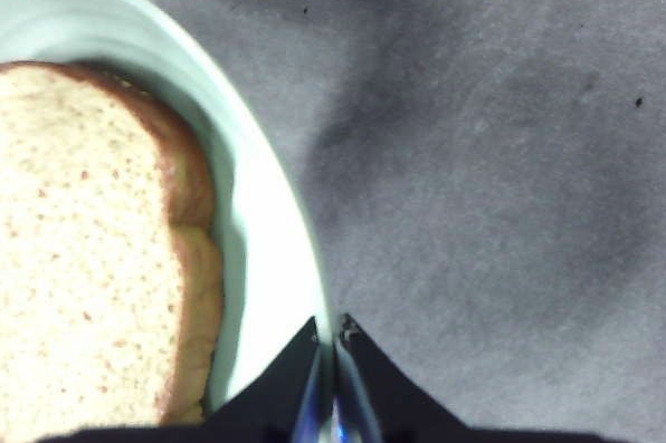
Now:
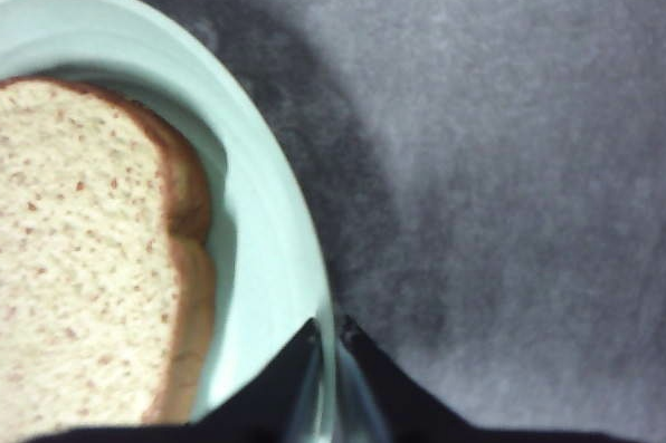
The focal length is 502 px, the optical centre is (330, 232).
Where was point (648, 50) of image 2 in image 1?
out of view
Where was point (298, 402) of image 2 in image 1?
on the gripper
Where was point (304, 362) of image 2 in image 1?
on the gripper
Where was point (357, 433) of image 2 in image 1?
on the gripper
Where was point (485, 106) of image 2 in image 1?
out of view
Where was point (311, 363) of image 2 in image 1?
on the gripper
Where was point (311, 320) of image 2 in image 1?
on the gripper
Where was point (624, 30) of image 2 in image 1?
out of view
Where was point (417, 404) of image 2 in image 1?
on the gripper
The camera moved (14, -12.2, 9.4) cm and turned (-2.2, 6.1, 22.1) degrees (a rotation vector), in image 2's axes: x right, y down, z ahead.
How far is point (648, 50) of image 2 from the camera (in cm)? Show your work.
Same point in image 1: out of view, so can't triangulate
Depth ≈ 10.8 cm
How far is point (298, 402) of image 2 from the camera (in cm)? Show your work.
Same point in image 1: it moves with the camera, so can't triangulate
Depth ≈ 8.8 cm
